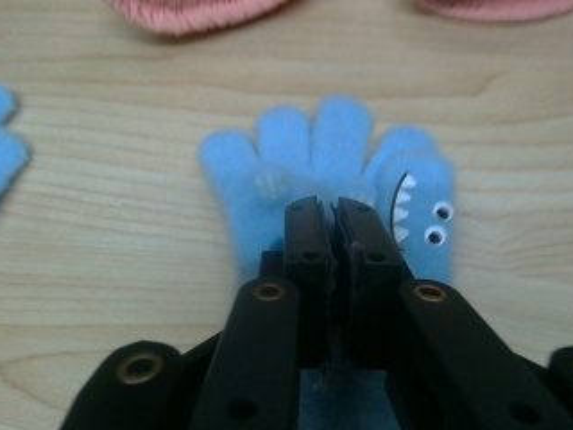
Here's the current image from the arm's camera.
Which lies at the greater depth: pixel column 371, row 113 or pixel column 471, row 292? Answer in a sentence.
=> Pixel column 371, row 113 is more distant.
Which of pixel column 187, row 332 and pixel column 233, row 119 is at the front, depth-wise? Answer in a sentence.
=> Pixel column 187, row 332 is the nearer one.
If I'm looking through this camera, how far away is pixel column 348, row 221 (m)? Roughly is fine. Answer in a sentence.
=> I'd say 0.09 metres.
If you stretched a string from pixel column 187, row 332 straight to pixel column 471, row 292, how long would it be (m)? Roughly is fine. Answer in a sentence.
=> My estimate is 0.09 metres.
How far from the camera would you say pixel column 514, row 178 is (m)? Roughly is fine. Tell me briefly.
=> Maybe 0.13 metres.
